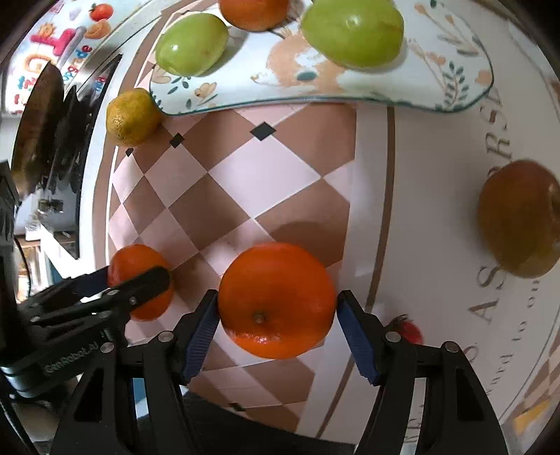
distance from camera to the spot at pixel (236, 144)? Its depth is about 14.3 cm.
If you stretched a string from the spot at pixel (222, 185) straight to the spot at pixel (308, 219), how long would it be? My estimate is 6.6 cm.
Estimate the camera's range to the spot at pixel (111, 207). About 20.5 cm from the camera.
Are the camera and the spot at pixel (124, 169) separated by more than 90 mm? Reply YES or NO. YES.
